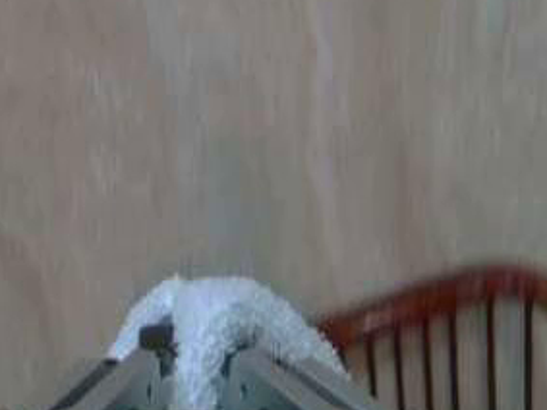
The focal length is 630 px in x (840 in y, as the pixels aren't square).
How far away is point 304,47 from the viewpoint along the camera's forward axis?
0.273m

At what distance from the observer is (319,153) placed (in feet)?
0.959

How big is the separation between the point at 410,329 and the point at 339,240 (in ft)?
0.179

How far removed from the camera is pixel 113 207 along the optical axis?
0.275 metres

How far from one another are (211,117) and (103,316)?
0.089 meters

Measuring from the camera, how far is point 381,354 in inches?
13.19

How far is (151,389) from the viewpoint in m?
0.173

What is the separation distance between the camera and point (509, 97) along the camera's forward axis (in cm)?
30.2

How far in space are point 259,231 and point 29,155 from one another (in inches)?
4.26

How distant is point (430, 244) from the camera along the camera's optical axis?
32.0 cm

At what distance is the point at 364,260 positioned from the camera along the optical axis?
31.6 cm

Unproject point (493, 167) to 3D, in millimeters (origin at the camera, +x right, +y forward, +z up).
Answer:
(98, 312, 14)

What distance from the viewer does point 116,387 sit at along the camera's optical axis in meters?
0.158

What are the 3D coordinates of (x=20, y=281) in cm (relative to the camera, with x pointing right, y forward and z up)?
(-11.5, 27.5, -2.7)

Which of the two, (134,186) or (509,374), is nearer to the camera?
(134,186)

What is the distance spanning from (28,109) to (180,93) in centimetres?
6.5

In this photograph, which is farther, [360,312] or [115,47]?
[360,312]

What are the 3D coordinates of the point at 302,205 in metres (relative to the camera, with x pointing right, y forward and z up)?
(0.012, 0.299, 0.000)

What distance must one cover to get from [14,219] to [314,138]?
0.136m

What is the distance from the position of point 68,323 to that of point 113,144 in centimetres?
7.2

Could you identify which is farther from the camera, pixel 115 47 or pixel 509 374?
pixel 509 374
